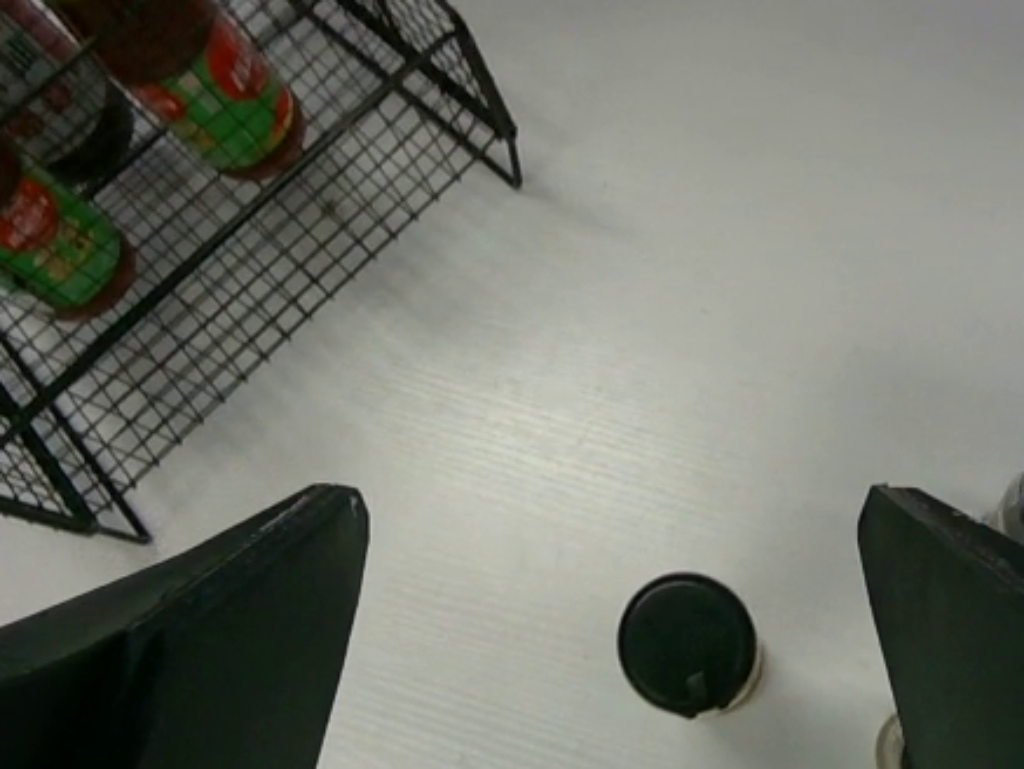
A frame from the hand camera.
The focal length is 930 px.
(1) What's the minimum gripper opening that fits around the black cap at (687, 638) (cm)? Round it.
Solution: I'd estimate 4 centimeters.
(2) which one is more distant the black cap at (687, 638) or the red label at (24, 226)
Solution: The red label is the farther one.
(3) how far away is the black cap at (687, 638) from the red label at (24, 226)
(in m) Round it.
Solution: About 0.31 meters apart.
